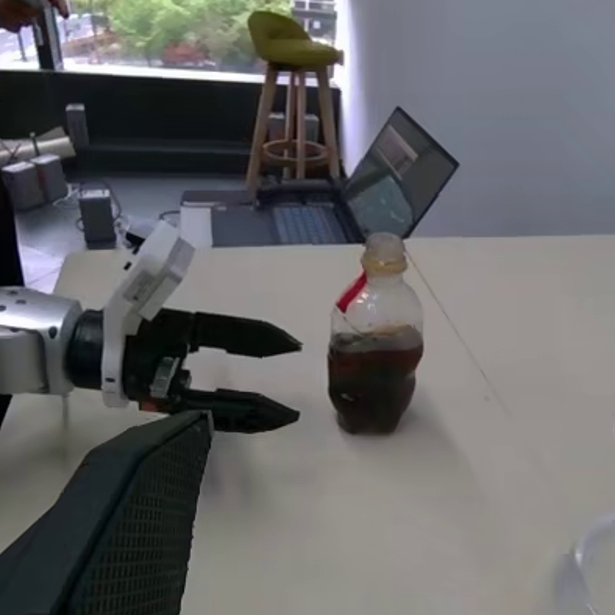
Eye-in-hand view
the bottle at pixel <378, 319> real-world length (centimeters): 14
the dark drink at pixel <370, 366> est. width (centimeters): 6
the bottle at pixel <378, 319> physical width (centimeters): 6
